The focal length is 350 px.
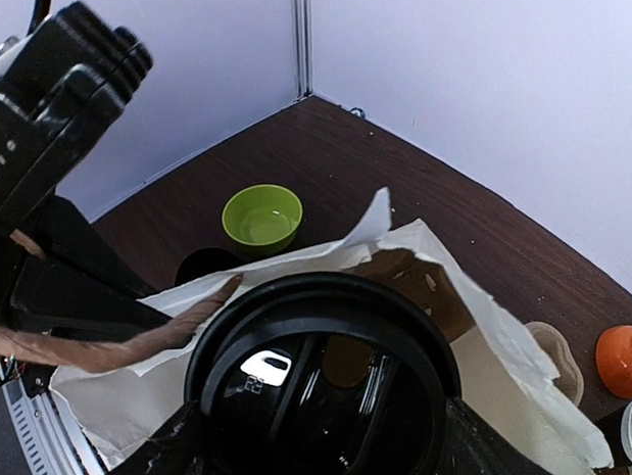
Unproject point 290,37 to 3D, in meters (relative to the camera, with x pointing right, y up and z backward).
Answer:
(-0.059, 0.454, -0.696)

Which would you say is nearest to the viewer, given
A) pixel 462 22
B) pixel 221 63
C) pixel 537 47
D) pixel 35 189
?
pixel 35 189

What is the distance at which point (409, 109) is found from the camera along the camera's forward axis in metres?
0.632

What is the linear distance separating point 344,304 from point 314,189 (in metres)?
0.497

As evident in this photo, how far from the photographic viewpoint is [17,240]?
8.3 cm

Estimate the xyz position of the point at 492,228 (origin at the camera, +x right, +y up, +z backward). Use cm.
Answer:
(29.3, 1.5, -52.4)

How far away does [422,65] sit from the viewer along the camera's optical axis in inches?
21.74

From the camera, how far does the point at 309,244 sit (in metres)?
0.507

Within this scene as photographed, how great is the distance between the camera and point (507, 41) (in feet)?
1.346

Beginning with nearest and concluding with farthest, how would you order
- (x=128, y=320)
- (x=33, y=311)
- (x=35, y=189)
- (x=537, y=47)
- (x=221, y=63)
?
(x=35, y=189), (x=33, y=311), (x=128, y=320), (x=537, y=47), (x=221, y=63)

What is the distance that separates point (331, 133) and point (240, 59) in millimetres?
249

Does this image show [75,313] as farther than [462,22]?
No

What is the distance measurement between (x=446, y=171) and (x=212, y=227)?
0.430m

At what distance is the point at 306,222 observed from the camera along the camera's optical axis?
0.535m

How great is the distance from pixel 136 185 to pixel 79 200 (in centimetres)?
12.5

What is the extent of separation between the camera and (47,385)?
0.347m

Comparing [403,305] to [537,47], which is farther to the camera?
[537,47]

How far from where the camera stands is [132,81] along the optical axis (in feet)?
0.183

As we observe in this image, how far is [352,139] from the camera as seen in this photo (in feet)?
2.199

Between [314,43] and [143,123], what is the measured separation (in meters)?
0.416

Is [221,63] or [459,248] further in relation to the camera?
[221,63]

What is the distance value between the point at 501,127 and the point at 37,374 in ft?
2.665

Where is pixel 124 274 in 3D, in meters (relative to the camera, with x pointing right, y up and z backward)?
(-0.073, -0.014, -0.118)
